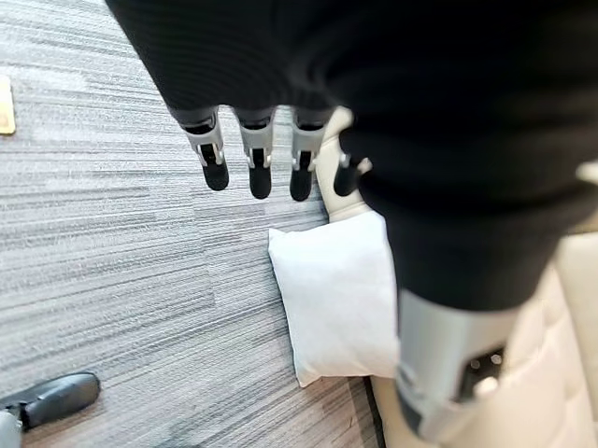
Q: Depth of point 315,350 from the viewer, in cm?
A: It's about 68.4 cm away.
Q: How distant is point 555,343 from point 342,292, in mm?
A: Somewhere around 449 mm.
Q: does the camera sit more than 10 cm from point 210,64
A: nope
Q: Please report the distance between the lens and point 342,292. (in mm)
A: Point 342,292 sits about 625 mm away.
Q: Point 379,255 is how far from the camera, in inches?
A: About 22.2 in from the camera.
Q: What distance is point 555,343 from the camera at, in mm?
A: It's roughly 604 mm from the lens.
